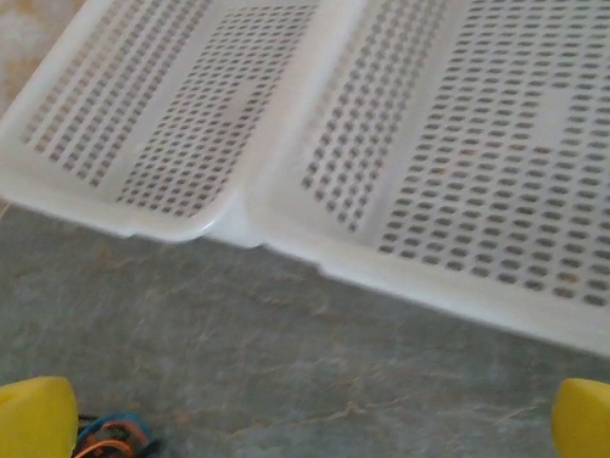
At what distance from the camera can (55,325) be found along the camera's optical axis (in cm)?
41.5

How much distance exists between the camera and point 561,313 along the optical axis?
0.176m

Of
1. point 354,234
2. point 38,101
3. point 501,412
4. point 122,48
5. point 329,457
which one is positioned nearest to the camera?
point 501,412

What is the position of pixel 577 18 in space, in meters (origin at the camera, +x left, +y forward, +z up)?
(-0.206, 0.351, 0.159)

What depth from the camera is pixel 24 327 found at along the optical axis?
1.404 feet

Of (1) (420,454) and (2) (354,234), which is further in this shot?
(2) (354,234)

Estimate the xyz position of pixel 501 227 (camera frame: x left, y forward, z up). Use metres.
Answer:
(-0.125, 0.301, 0.001)

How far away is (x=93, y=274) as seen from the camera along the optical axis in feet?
1.398

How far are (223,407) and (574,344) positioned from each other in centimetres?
22.9

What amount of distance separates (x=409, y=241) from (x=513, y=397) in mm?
114

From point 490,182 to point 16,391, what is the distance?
299mm

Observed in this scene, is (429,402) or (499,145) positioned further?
(499,145)

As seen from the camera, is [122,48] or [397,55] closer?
[397,55]

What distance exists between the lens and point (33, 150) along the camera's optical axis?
1.336 feet

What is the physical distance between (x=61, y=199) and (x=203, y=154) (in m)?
0.142

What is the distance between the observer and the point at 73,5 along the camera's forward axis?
611 millimetres

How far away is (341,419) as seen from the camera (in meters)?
0.291

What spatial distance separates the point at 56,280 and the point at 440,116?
366mm

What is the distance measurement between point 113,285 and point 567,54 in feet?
1.326

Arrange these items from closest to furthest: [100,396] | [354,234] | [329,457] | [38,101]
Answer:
[329,457] → [354,234] → [100,396] → [38,101]

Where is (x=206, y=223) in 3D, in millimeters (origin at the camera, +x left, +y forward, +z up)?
(54, 261, 3)

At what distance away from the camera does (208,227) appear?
0.261 meters

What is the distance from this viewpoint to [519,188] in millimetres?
308
